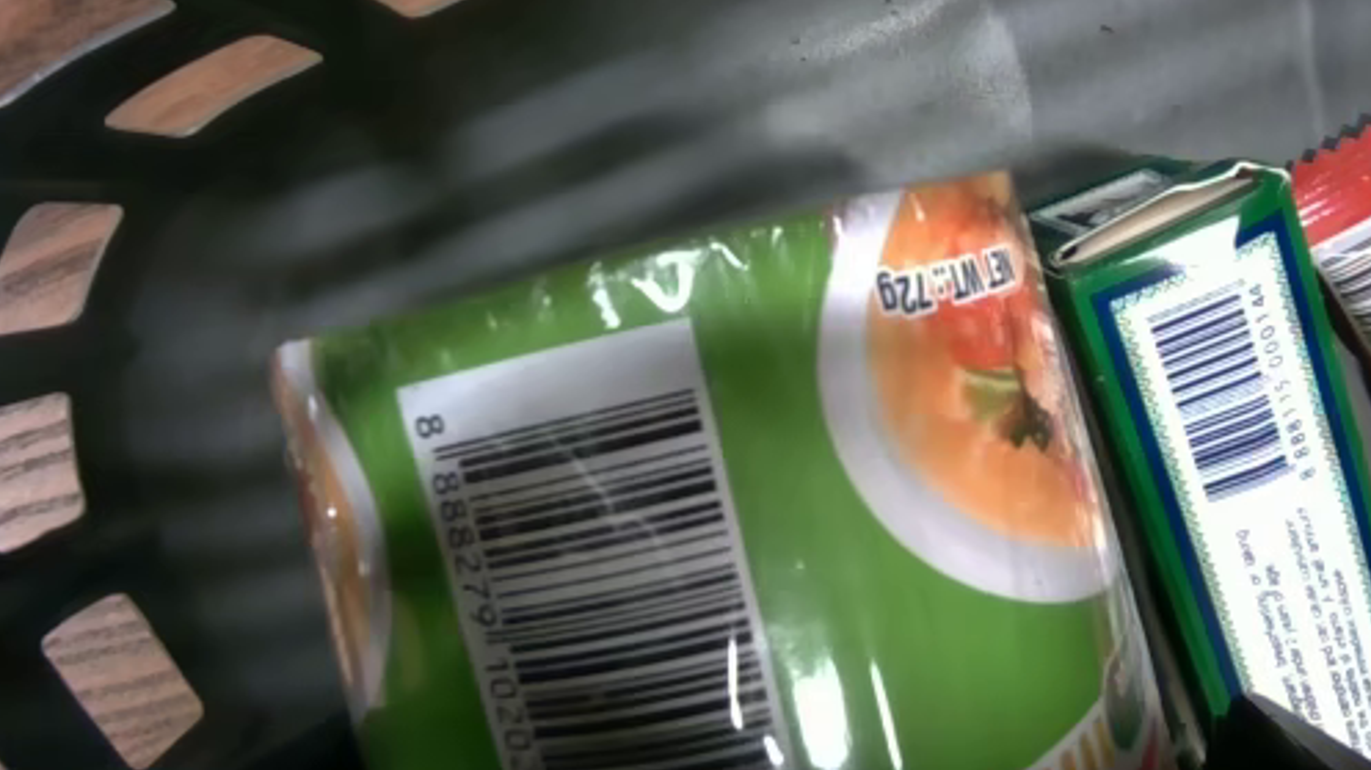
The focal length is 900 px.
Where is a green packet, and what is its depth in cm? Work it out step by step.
Pixel: (1176, 247)
Opposite edges: (1140, 529), (1362, 464)
Apparent span = √((1362 − 1140)² + (529 − 464)²) = 231 px
Actual span ≈ 2.5 cm
Distance from the camera = focal length × actual span / apparent span = 900 × 2.5 / 231 = 9.7 cm
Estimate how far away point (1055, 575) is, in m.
0.071
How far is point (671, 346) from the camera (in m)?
0.064
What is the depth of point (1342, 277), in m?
0.121
